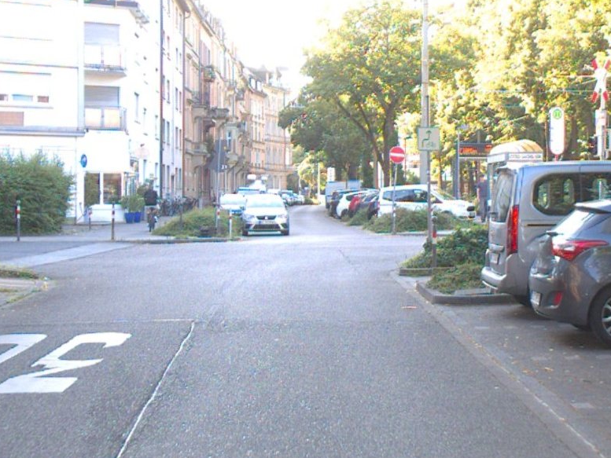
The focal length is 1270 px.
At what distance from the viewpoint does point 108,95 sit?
63.1 meters

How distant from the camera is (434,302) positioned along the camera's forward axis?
688 inches

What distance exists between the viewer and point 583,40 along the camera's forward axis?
6045cm

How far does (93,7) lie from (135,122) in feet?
21.7

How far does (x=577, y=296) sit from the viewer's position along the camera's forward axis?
12.4m

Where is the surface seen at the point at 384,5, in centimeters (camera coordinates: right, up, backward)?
(415, 1123, -6674)

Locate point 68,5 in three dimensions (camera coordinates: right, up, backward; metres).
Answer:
(-10.75, 9.70, -57.65)

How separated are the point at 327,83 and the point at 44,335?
53.2m

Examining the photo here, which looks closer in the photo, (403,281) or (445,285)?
(445,285)

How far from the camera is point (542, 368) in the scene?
1127 cm

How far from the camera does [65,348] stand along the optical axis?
12.8 meters

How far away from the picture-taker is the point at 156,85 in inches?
3084

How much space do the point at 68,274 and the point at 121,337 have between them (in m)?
10.2

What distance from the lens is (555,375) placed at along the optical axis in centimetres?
1077

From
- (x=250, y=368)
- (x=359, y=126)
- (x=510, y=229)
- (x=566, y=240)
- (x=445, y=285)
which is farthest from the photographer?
(x=359, y=126)

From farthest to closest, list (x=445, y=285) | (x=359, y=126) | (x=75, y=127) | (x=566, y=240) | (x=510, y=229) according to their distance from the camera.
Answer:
(x=359, y=126)
(x=75, y=127)
(x=445, y=285)
(x=510, y=229)
(x=566, y=240)

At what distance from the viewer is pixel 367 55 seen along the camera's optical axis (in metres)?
65.6

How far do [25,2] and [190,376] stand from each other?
48.3 m

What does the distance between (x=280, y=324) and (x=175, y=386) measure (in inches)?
173

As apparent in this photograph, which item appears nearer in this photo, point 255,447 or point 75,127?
point 255,447

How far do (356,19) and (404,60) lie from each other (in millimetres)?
4709

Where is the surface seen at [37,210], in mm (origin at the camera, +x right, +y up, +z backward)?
(-8727, 592, -41501)

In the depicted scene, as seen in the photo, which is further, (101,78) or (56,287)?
(101,78)
